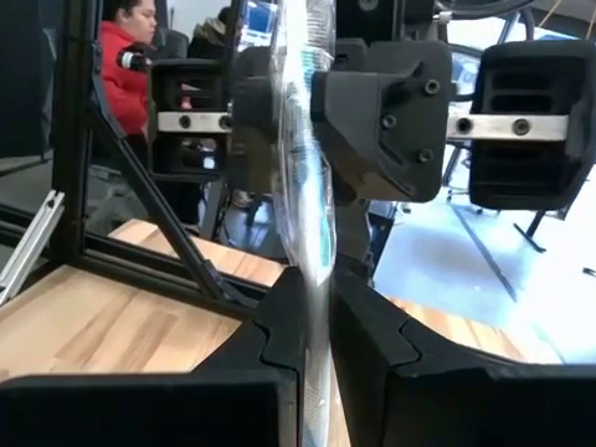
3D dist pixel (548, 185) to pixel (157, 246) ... 57 cm
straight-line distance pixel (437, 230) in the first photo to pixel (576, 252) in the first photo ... 145 cm
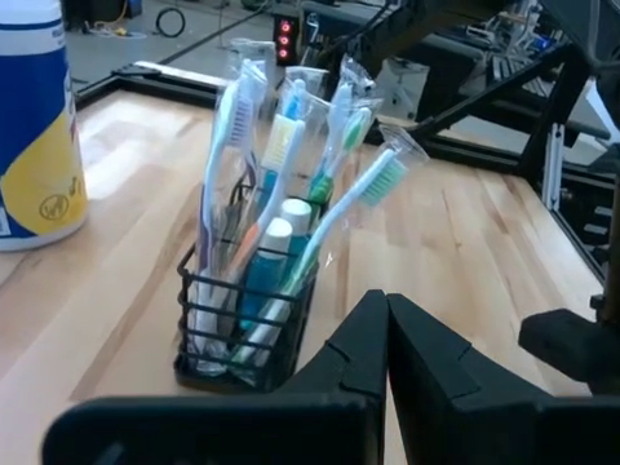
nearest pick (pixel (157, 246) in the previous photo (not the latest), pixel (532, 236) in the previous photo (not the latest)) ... pixel (157, 246) in the previous photo (not the latest)
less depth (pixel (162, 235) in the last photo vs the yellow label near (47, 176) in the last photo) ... the yellow label near (47, 176) in the last photo
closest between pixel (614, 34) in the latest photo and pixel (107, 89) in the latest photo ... pixel (614, 34) in the latest photo
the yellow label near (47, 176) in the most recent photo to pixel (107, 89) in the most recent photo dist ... 40 cm
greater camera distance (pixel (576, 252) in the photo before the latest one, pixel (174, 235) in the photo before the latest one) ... pixel (576, 252) in the photo before the latest one
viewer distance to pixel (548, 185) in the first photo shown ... 17 cm
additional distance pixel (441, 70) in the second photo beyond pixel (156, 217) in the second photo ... 51 cm
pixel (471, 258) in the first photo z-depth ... 304 cm
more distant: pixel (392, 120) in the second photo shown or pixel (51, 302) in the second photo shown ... pixel (392, 120) in the second photo shown
